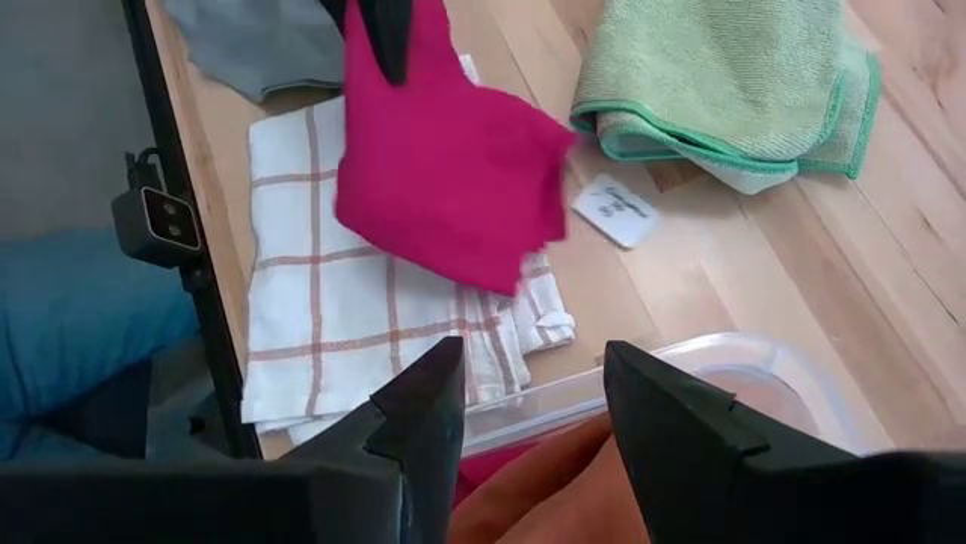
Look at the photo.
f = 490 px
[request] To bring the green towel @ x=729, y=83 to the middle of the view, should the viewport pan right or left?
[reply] right
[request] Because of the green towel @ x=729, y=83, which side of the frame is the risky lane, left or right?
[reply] right
